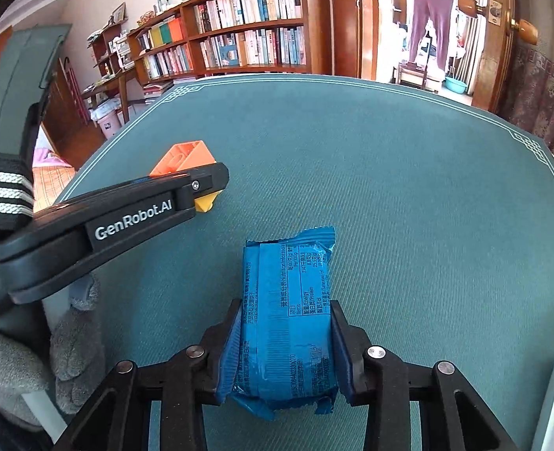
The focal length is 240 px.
Where along the depth axis is the blue snack packet seen at x=287, y=291, counting from the camera in centimeters? Just the number. -> 11.0
quick check: pixel x=255, y=345 or pixel x=176, y=339 closer to cam? -> pixel x=255, y=345
How big is the depth gap between pixel x=456, y=144 and pixel x=373, y=200 in centimeters? Just the number. -> 3.7
